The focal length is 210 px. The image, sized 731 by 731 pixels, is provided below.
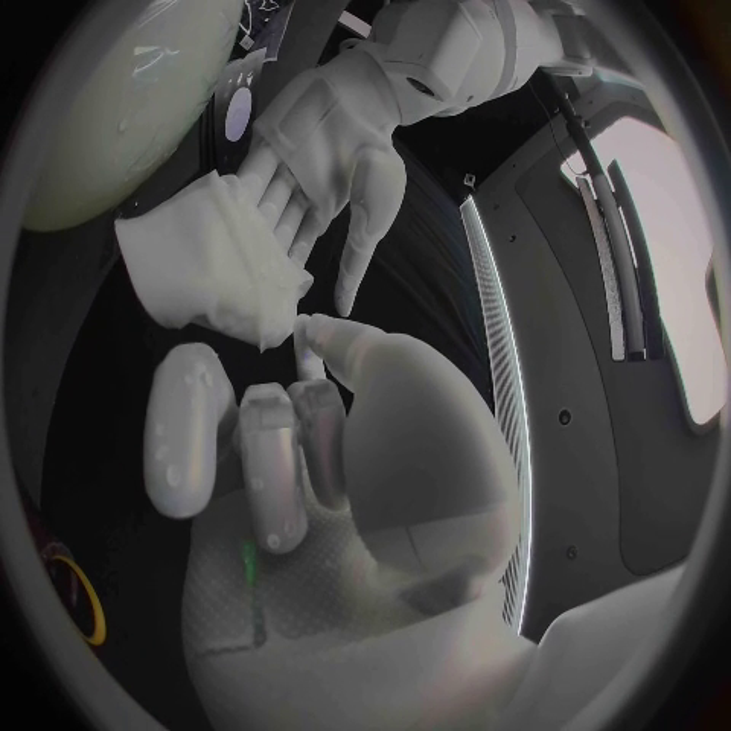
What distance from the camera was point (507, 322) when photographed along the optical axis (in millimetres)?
1308

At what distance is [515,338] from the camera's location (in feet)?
4.031

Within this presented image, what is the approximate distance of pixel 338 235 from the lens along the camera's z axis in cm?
84.8

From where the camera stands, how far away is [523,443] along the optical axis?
93.9 centimetres

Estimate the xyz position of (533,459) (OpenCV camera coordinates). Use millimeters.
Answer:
(983, 431, 863)

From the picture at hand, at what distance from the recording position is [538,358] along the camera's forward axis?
103.5 centimetres

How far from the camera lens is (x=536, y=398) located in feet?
3.185

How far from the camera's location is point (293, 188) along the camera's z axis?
0.399ft

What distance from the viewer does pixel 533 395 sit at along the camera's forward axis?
3.259 feet

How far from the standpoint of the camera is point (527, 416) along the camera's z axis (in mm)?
985
